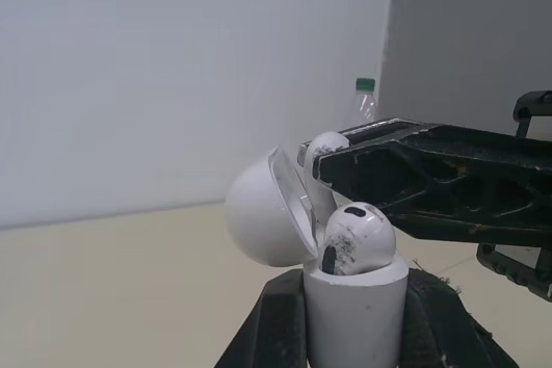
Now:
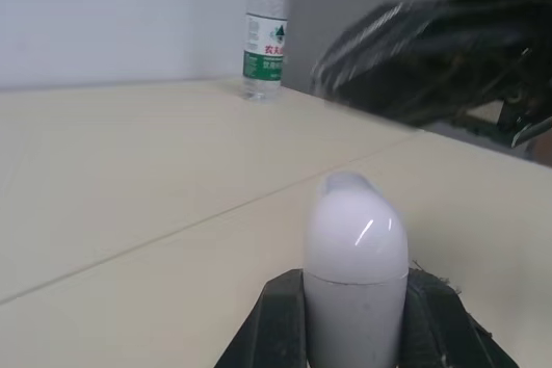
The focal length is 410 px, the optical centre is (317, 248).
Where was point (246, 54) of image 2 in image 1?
hidden
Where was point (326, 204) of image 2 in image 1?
moved
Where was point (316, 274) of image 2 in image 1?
moved
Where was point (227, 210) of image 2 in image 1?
hidden
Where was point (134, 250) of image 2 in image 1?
hidden
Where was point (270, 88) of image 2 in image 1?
hidden
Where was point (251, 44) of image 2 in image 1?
hidden
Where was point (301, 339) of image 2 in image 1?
on the gripper
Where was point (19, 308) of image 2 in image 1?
out of view
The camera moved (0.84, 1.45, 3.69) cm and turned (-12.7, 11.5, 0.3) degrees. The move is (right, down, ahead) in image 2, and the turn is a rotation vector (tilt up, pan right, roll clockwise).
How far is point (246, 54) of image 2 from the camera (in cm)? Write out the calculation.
Same point in image 1: hidden, so can't triangulate
Estimated depth ≈ 68.7 cm
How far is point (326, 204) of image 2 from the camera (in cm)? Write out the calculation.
Same point in image 1: it moved, so can't triangulate
Estimated depth ≈ 7.9 cm
